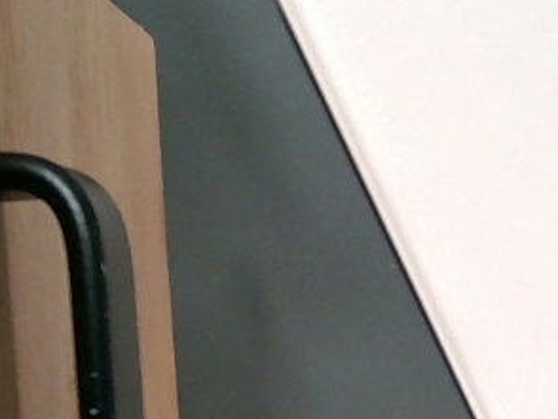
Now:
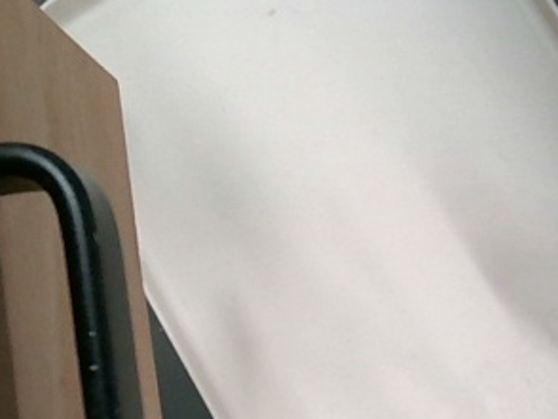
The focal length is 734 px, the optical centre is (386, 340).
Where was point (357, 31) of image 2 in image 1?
out of view
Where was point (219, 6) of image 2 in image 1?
out of view
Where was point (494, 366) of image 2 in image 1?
out of view
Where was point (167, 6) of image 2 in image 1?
out of view
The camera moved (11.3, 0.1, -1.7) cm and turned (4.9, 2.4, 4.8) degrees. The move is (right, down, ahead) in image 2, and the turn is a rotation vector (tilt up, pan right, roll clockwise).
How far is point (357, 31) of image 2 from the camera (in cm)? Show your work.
In image 1: out of view, so can't triangulate
Depth by eye: about 40.5 cm
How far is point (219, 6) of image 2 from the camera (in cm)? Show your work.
In image 1: out of view, so can't triangulate
Depth by eye: about 41.3 cm
